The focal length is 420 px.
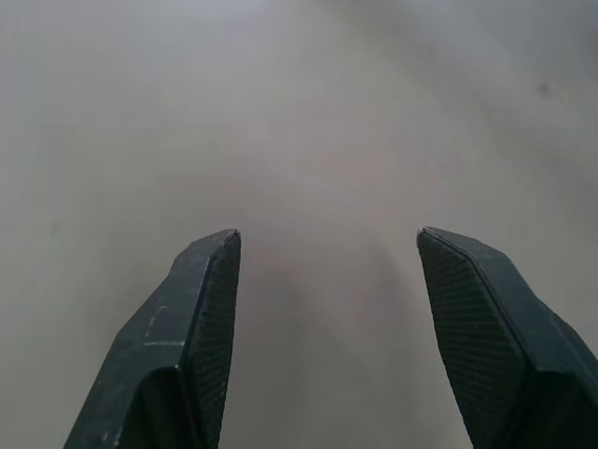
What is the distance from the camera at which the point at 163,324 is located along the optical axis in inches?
2.50

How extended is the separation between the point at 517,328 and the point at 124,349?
59 millimetres

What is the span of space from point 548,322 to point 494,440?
2.1cm

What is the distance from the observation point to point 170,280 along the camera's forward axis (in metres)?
0.071

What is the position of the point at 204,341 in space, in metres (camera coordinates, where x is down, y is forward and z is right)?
(0.019, 0.066, -0.015)

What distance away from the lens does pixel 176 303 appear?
0.219 ft

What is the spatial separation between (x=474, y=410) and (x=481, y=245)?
30mm

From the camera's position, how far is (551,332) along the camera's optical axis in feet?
0.202

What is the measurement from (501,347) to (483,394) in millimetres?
11

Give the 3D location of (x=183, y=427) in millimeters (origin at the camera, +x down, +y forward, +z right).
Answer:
(31, 62, -17)

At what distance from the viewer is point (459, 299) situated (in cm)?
7.8

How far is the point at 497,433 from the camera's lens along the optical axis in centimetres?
6.5

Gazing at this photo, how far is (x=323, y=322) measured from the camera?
98 mm

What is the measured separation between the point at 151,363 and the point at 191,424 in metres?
0.012

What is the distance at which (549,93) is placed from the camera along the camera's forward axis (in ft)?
0.588

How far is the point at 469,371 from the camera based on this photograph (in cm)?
7.3

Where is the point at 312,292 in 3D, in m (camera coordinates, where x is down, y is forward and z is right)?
(0.017, 0.105, 0.003)

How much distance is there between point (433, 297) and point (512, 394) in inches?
1.18
